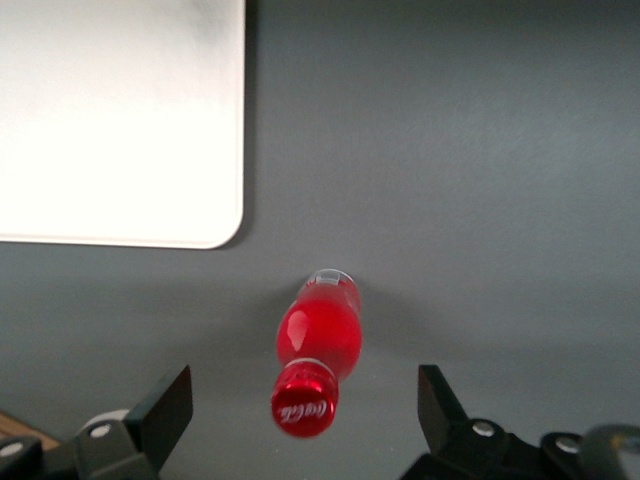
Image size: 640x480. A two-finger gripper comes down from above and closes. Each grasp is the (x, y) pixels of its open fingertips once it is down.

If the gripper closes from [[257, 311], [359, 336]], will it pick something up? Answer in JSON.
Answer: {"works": false, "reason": "slips"}

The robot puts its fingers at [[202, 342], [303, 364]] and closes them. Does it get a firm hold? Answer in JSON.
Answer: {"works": false, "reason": "finger_hits_object"}

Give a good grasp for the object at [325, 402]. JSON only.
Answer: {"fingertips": [[257, 364], [359, 382]]}

